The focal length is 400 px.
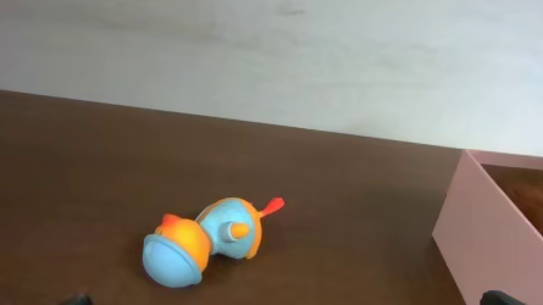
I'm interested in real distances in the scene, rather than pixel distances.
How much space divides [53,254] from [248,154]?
0.867ft

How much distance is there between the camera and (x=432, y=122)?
0.607 metres

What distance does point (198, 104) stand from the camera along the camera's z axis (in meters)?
0.638

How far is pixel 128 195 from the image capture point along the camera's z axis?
0.429 metres

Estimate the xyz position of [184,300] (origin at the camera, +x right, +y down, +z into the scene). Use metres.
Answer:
(-0.068, 0.117, 0.309)

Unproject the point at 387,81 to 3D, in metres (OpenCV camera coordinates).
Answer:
(0.173, -0.105, 0.587)

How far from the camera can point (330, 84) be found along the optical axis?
60.0 centimetres

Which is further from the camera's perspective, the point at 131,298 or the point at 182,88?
the point at 182,88

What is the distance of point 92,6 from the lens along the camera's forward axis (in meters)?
0.592

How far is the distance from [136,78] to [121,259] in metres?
0.363

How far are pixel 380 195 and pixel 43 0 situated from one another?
54.8 cm

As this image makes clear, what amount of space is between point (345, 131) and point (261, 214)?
0.308 meters

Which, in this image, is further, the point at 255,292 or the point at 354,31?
the point at 354,31

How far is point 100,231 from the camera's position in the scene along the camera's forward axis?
0.374m

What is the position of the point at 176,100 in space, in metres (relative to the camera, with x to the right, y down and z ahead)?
(-0.149, -0.081, 0.639)

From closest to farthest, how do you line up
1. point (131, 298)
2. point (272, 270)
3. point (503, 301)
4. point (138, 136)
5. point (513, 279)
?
point (503, 301)
point (513, 279)
point (131, 298)
point (272, 270)
point (138, 136)

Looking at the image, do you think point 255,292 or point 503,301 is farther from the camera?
point 255,292

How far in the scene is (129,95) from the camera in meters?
0.646

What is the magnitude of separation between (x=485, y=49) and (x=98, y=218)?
1.772 feet

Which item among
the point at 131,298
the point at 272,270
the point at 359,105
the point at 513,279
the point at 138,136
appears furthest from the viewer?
the point at 359,105

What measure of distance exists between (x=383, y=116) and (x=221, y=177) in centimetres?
28.3

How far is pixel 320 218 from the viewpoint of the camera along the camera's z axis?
42.0 centimetres

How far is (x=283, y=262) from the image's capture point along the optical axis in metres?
0.356
